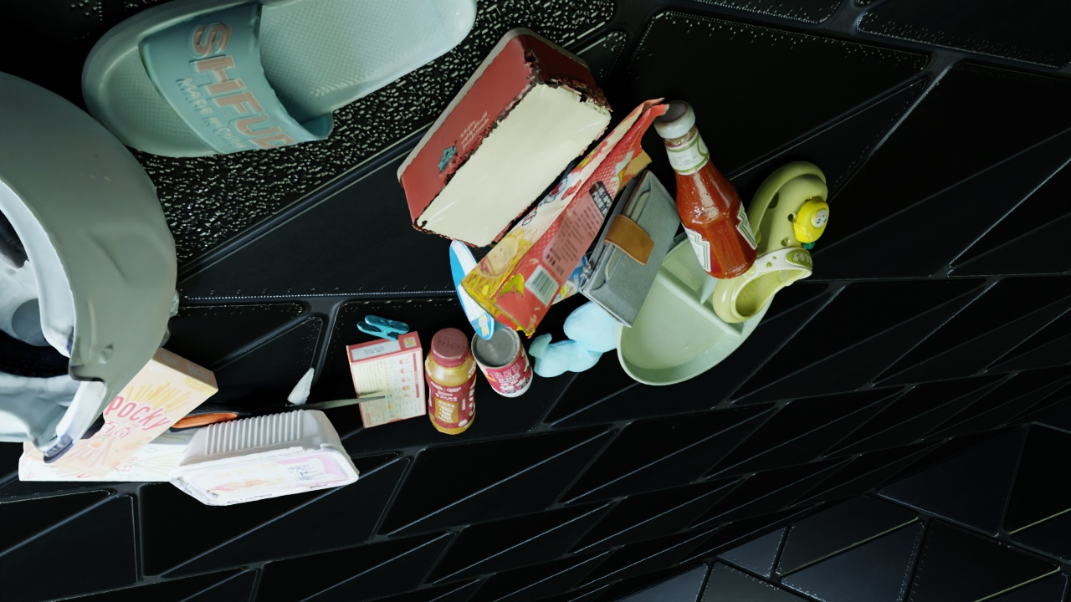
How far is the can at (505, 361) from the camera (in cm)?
87.3
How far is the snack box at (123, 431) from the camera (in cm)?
73.7
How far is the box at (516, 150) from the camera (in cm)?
59.4
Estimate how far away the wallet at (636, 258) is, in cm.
73.2
